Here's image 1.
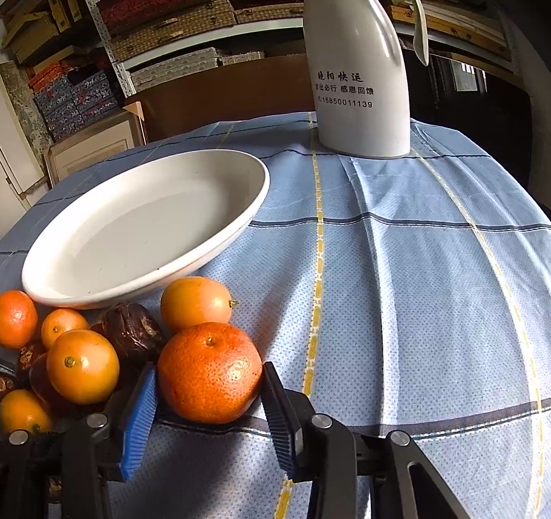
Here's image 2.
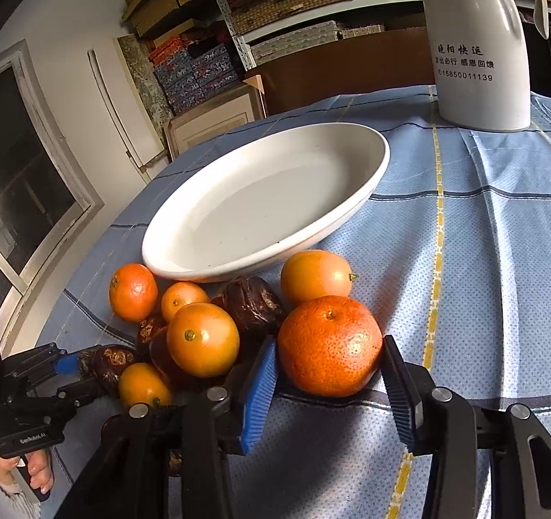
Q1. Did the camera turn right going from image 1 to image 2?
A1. no

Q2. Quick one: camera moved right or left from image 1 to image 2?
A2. left

